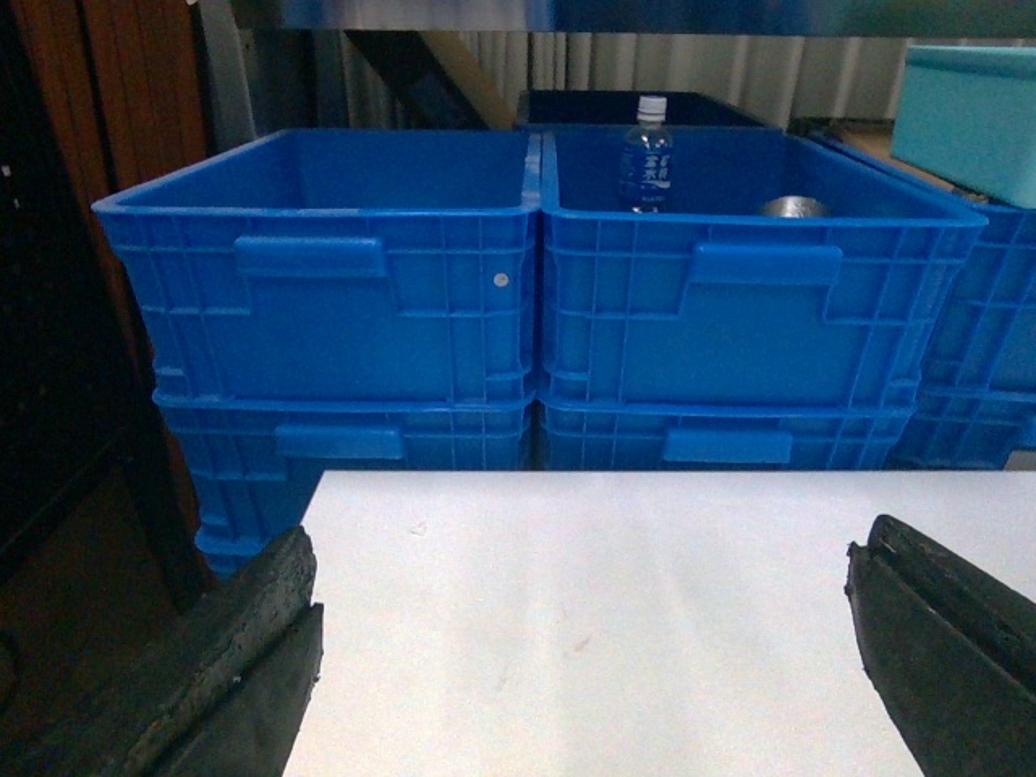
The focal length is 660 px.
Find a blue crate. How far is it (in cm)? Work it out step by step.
Position in the image: (340, 266)
Edge pixels: (124, 262), (532, 267)
Apparent size = sqrt((532 - 124)**2 + (267 - 262)**2) = 408 px
True size ~ 29.3 cm
Depth = focal length * true size / apparent size = 660 * 29.3 / 408 = 47.4 cm
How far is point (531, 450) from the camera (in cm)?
57.6
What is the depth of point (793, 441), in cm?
54.2
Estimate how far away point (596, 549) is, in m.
0.463
